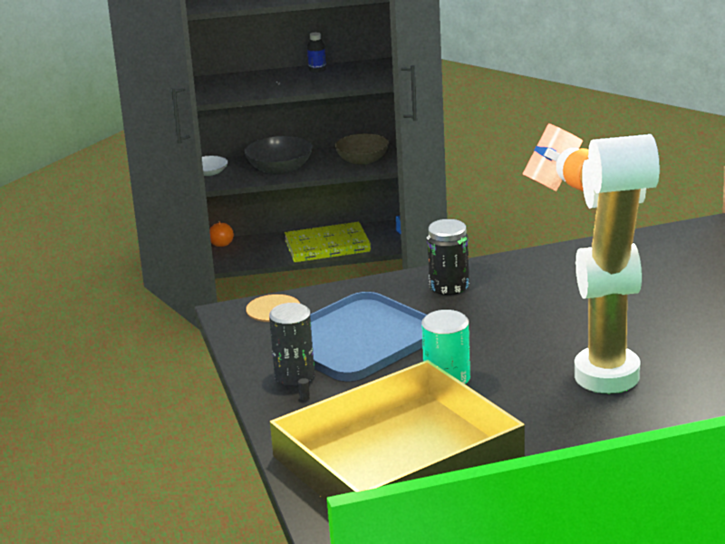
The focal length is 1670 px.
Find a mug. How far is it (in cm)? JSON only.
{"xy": [545, 166], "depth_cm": 291.1}
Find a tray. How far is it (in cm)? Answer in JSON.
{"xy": [363, 335], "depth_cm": 284.3}
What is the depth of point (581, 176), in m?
2.74
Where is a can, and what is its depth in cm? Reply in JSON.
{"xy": [448, 343], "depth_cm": 263.1}
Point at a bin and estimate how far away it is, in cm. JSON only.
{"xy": [394, 432], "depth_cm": 256.4}
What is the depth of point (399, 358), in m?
2.77
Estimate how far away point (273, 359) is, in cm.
271.4
